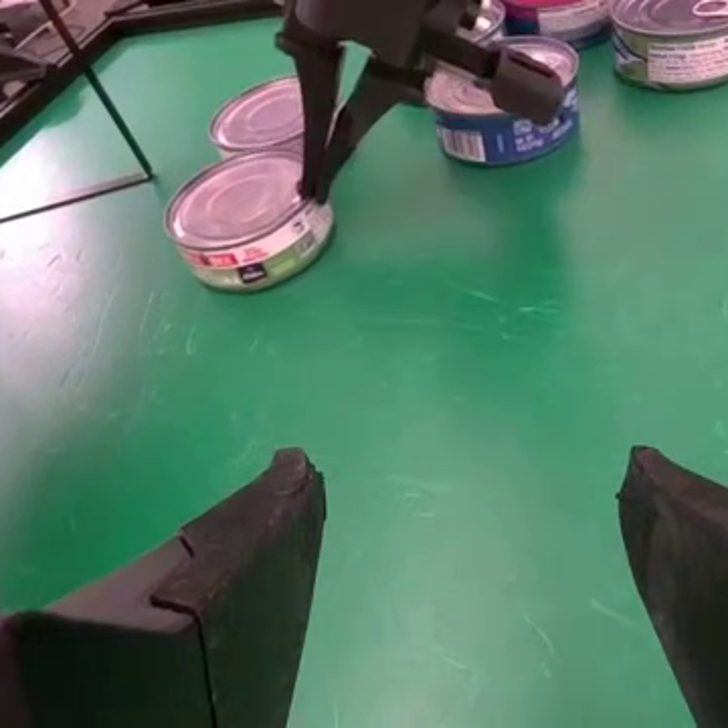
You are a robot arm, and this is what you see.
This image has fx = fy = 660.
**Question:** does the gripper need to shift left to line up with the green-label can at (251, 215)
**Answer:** Yes.

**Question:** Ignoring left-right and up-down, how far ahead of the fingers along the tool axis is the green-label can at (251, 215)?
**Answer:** Close to 9.6 in.

